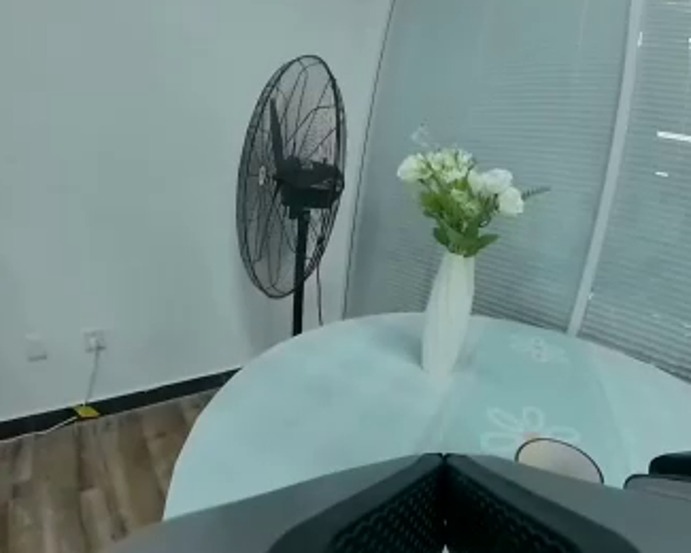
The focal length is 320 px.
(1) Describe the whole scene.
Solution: A round, pale table with a white vase of flowers stands in the corner of a room. Behind it are a black standing fan, a white wall and glass panels with blinds. Dark gripper parts show along the bottom edge.
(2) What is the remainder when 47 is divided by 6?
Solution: The remainder is 5
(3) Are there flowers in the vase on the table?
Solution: Yes, the vase holds a bunch of white flowers with green leaves.
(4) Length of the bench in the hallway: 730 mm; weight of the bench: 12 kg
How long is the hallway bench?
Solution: 730 mm
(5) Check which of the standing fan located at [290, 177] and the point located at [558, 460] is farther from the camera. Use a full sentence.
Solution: In terms of distance to the camera, between the standing fan located at [290, 177] and the point located at [558, 460] the larger belongs to the standing fan.
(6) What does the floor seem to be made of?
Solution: Wood or wood-look planks
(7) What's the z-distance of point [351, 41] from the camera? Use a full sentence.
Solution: By my estimate, point [351, 41] is 1.515 m from the camera.
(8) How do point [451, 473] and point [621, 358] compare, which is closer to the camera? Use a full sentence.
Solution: Point [451, 473] and point [621, 358] differ in depth, and the closer of them is point [451, 473].
